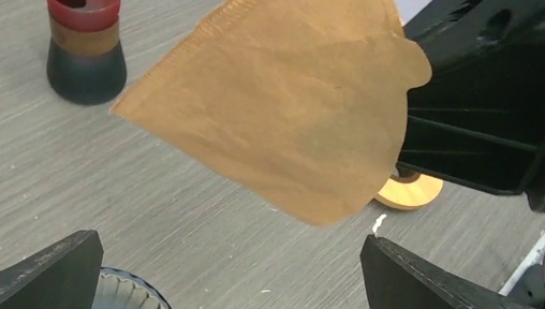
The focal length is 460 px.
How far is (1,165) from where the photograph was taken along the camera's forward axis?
0.452m

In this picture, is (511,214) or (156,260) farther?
(511,214)

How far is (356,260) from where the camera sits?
523mm

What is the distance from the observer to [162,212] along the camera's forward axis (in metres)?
0.480

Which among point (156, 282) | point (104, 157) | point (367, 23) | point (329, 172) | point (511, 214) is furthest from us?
point (511, 214)

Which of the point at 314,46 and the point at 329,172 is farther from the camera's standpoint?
the point at 329,172

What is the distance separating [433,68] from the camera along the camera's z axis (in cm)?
14.3

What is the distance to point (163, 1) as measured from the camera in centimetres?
64.9

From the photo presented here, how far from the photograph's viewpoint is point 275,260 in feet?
1.612

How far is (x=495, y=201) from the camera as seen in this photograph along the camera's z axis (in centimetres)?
63.8

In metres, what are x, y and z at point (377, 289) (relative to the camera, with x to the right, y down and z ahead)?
(0.030, 0.039, 0.134)

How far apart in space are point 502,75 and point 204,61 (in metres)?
0.091

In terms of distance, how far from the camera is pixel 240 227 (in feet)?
1.640

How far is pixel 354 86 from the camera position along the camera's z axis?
0.152 meters

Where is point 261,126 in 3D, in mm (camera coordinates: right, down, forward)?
(-4, -10, 170)

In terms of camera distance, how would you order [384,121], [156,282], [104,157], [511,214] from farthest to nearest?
[511,214] > [104,157] > [156,282] > [384,121]

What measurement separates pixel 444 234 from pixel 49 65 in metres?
0.503

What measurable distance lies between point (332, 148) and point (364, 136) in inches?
0.51

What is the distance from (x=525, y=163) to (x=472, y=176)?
17 millimetres

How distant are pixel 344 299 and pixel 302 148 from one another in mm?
359

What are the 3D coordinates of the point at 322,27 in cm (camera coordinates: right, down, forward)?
(1.4, -3.6, 13.7)

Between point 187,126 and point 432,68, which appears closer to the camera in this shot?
point 432,68

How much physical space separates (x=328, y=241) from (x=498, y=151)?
0.373m
